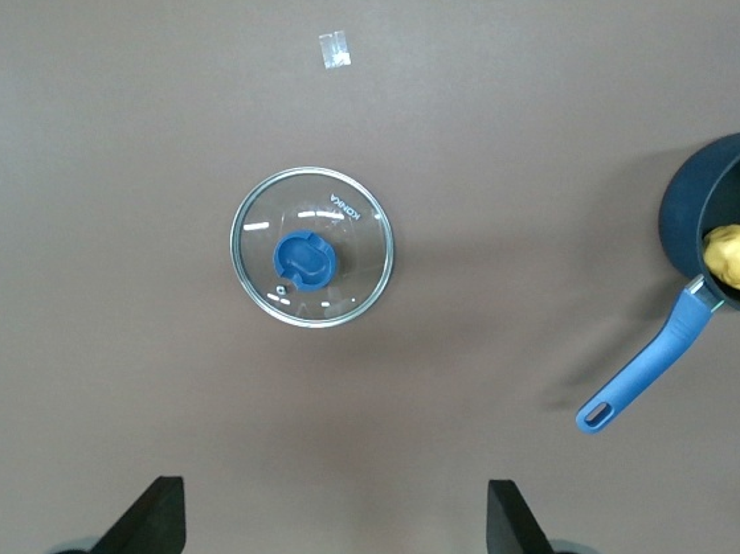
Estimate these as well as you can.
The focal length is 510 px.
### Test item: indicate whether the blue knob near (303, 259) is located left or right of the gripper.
Left.

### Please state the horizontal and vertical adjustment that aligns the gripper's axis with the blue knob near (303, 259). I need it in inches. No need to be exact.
Left: 2 in / up: 3 in.

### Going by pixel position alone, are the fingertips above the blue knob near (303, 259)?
No.

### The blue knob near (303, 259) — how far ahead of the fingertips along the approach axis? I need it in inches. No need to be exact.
About 14 in.

